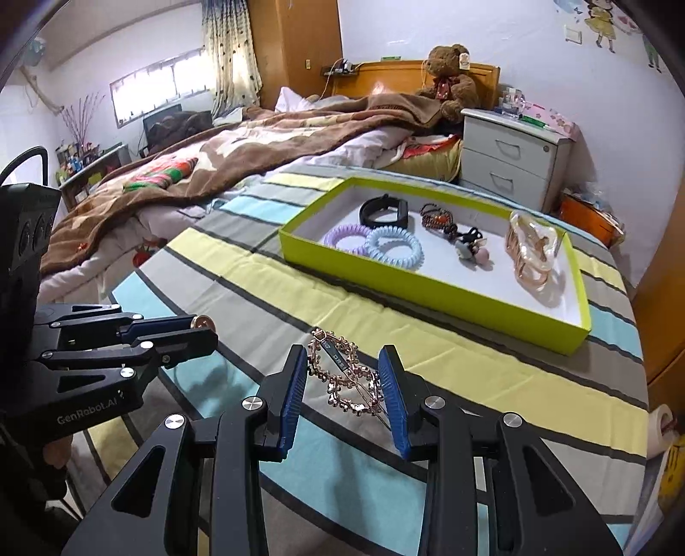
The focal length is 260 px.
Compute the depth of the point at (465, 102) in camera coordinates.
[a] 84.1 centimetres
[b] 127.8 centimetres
[a] 84.1 centimetres
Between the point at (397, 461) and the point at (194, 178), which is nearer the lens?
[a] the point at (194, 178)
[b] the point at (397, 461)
[b] the point at (397, 461)
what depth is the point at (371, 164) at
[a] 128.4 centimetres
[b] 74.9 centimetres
[b] 74.9 centimetres
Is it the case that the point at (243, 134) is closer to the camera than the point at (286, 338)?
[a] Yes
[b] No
[b] No
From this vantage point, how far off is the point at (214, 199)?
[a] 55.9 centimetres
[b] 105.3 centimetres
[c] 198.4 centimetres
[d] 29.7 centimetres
[a] 55.9 centimetres
